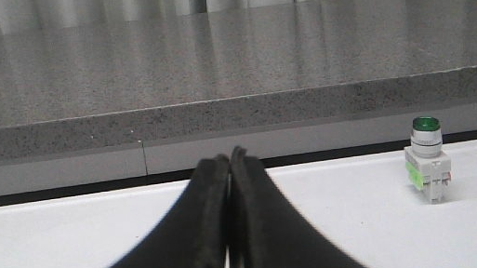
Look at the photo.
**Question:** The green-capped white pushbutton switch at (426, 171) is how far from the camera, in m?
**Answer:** 0.438 m

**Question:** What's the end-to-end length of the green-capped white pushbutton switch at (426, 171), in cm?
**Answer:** 8.6 cm

